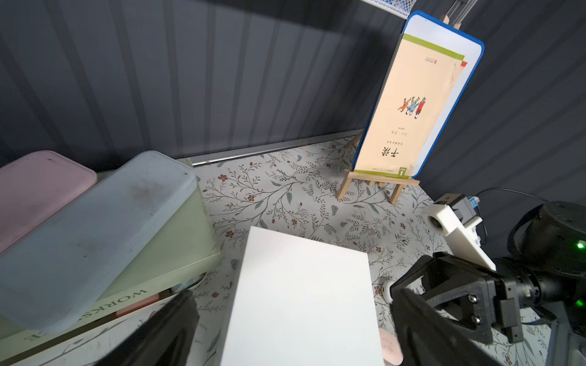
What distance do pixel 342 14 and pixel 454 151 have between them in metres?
0.524

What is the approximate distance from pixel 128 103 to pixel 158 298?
283 mm

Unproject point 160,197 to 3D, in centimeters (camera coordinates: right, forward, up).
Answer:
(-16.6, 25.8, -1.7)

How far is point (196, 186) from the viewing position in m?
0.309

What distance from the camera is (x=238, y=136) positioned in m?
0.511

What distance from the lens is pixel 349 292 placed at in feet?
0.797

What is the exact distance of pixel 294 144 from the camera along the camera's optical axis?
61.1 centimetres

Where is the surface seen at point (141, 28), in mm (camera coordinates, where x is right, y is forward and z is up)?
(-201, 273, 192)

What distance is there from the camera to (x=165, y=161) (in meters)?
0.292

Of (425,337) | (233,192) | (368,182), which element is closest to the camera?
(425,337)

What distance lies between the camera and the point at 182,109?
0.386 meters

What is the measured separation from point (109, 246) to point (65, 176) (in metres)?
0.112

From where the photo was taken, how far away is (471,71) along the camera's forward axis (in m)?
0.437

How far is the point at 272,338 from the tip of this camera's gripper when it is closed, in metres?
0.131

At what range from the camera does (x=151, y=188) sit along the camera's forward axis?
0.860 feet

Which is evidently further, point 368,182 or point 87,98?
point 368,182

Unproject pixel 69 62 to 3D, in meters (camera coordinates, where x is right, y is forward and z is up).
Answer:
(-0.284, 0.261, 0.142)

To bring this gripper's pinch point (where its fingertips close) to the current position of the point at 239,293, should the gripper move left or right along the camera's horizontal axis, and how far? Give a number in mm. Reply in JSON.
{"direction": "left", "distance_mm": 53}

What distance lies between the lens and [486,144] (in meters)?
0.584

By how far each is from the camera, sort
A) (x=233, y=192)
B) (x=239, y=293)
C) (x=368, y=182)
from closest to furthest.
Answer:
1. (x=239, y=293)
2. (x=233, y=192)
3. (x=368, y=182)

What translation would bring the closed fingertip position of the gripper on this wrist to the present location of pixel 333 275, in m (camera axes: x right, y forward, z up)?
(0.049, 0.153, -0.055)

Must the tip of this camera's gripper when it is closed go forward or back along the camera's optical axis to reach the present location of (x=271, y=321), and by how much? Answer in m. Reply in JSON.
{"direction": "forward", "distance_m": 0.104}

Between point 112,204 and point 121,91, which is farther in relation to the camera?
point 121,91

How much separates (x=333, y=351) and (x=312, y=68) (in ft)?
1.576

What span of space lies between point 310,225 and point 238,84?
1.024 feet

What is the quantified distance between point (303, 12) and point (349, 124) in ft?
1.448

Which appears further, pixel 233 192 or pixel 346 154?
pixel 346 154
